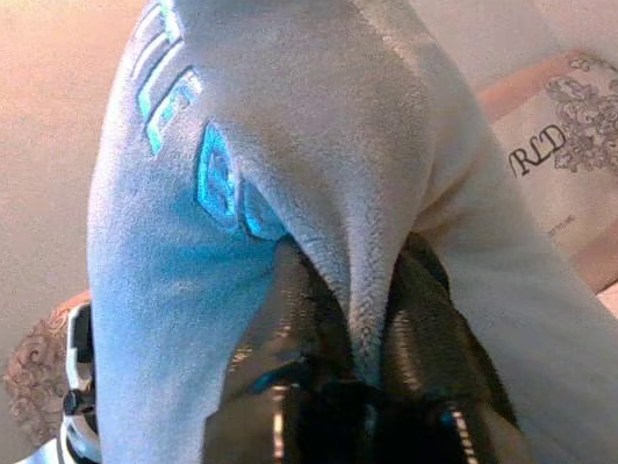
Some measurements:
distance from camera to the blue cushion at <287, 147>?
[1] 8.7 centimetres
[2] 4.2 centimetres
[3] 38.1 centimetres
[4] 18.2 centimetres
1
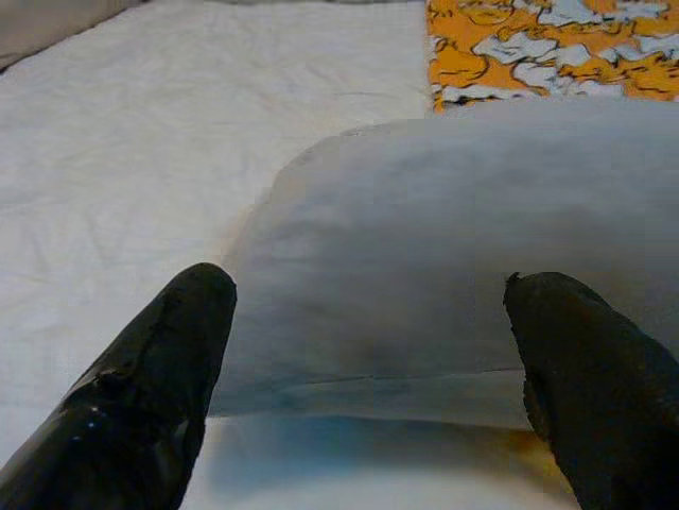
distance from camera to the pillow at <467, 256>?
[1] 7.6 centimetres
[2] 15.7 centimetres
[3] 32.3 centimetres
2
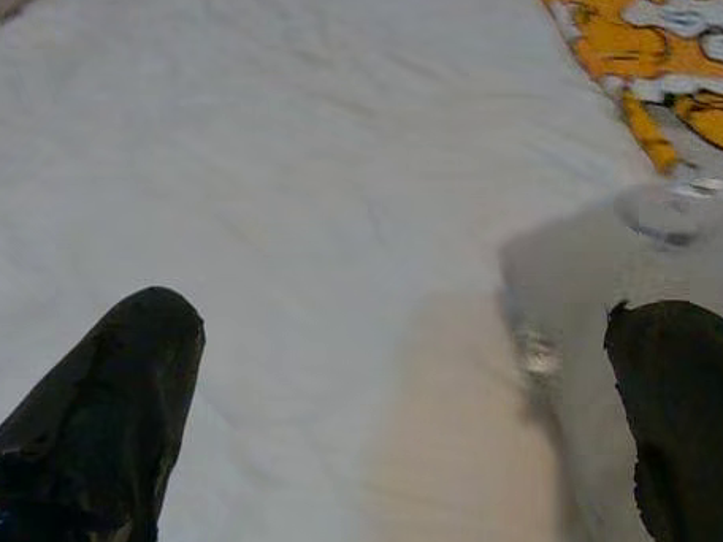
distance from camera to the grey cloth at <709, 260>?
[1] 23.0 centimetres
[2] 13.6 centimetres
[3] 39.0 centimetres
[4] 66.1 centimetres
1
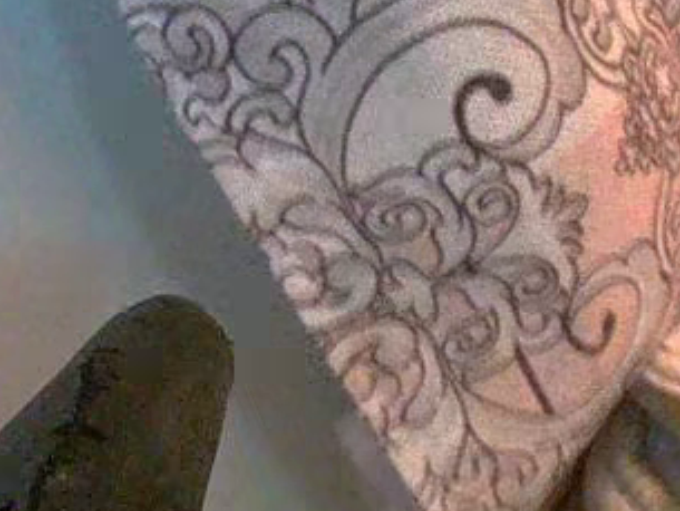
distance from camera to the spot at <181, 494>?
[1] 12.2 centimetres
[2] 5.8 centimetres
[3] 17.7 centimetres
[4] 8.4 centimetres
4
